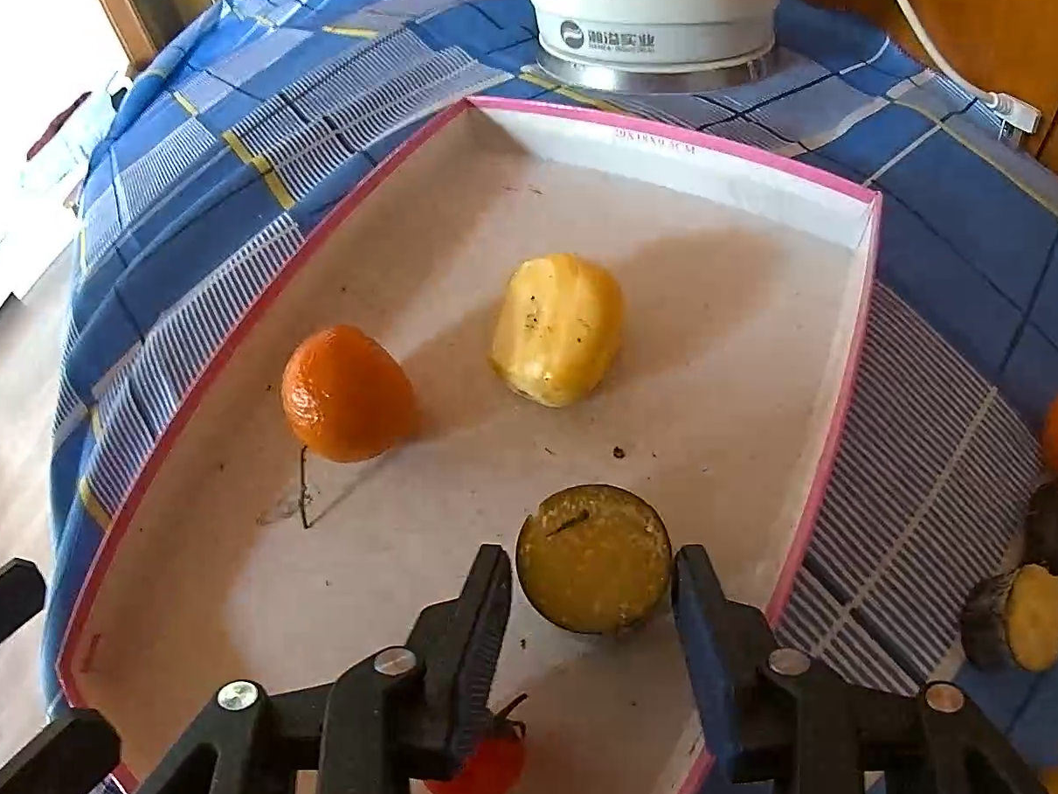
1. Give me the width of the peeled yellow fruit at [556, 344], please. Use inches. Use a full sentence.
The breadth of the peeled yellow fruit at [556, 344] is about 1.5 in.
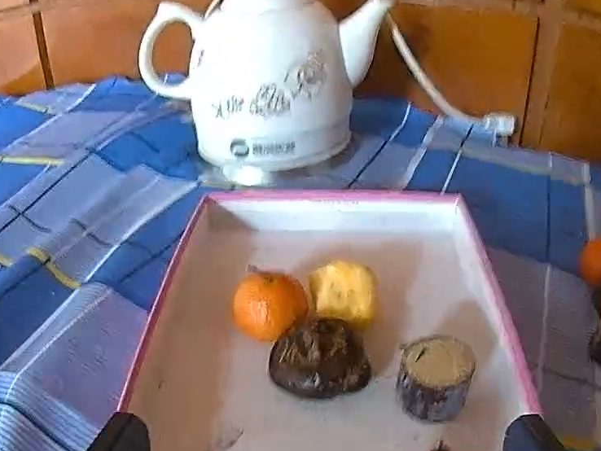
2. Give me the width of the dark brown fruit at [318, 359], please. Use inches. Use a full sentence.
The breadth of the dark brown fruit at [318, 359] is about 1.9 in.
